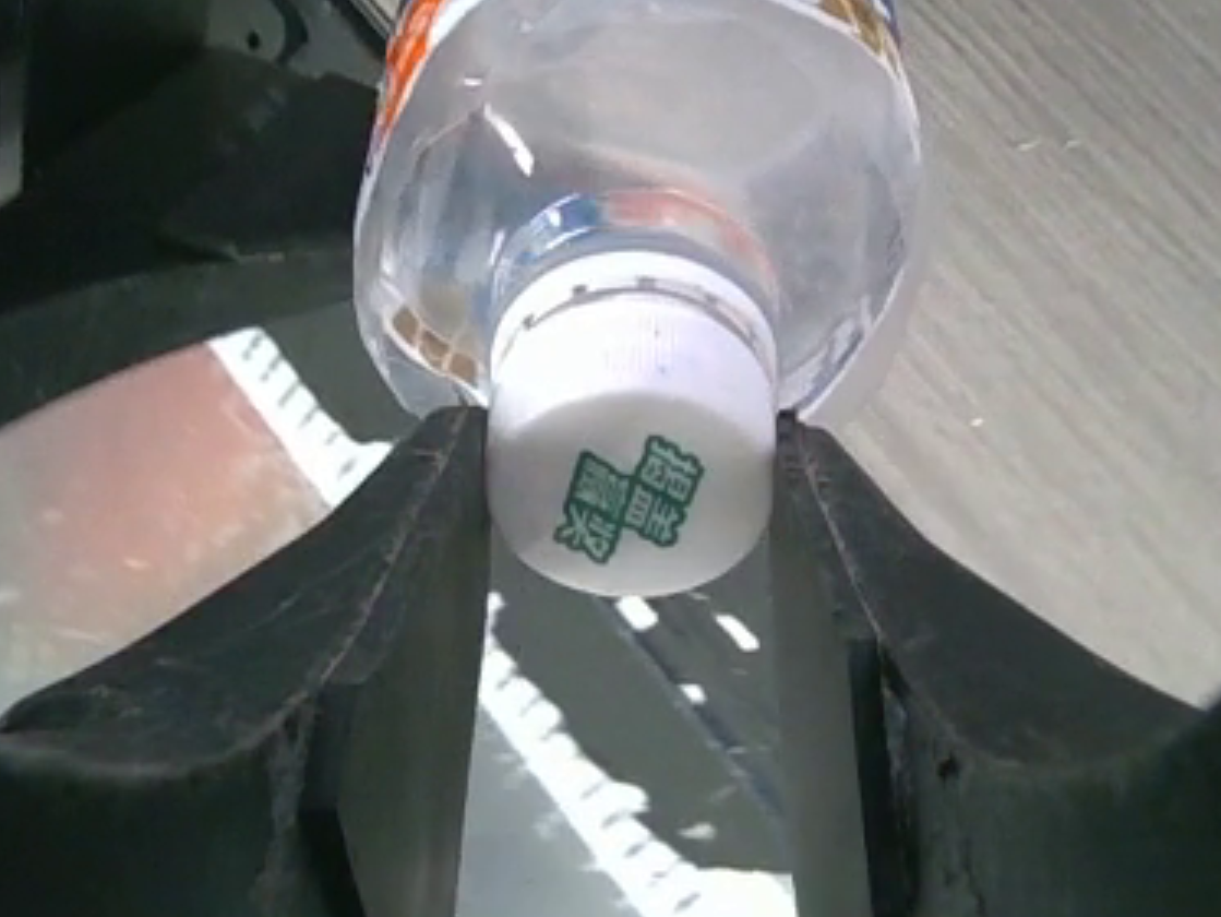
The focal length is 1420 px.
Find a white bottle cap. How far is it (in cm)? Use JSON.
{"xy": [633, 342], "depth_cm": 13.4}
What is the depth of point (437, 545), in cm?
11.1
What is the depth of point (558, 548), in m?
0.14
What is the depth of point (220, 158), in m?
0.21
